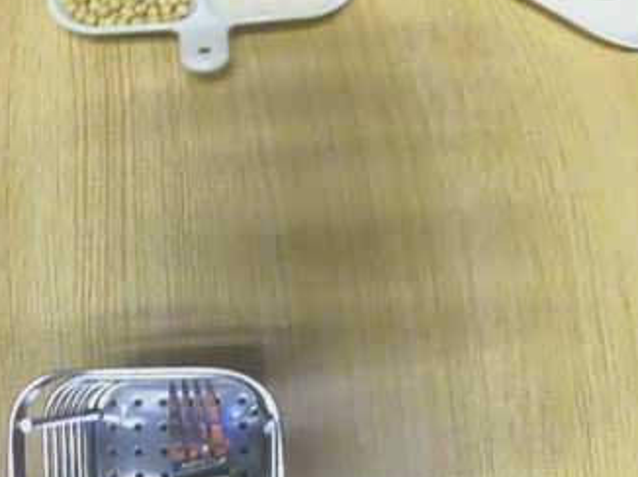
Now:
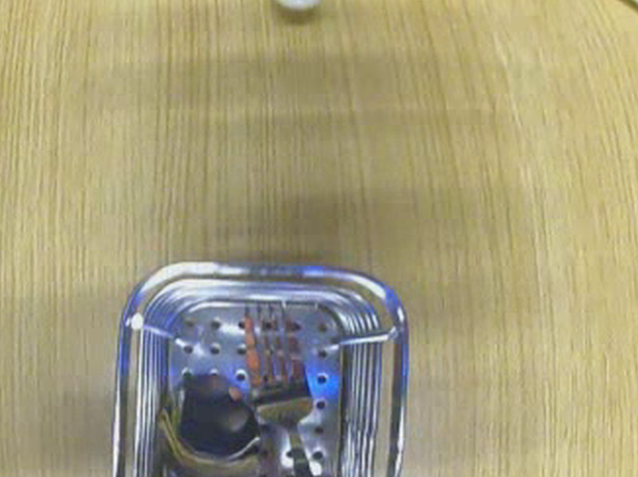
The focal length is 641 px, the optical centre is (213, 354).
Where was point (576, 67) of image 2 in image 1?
[503, 100]
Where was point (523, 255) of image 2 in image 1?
[450, 306]
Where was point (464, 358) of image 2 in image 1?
[393, 415]
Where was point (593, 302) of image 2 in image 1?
[529, 347]
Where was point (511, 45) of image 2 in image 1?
[433, 85]
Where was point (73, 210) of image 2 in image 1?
[2, 290]
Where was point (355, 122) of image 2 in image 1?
[270, 183]
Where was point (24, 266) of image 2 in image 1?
out of view
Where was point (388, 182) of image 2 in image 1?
[306, 243]
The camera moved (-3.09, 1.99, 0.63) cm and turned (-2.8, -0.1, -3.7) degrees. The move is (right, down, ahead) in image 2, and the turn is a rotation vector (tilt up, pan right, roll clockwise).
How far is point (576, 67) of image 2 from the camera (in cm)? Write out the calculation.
In image 1: (503, 100)
Lens distortion: too large to triangulate
Depth by eye ≈ 25.2 cm
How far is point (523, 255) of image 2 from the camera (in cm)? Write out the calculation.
In image 1: (450, 306)
Lens distortion: too large to triangulate
Depth by eye ≈ 25.2 cm
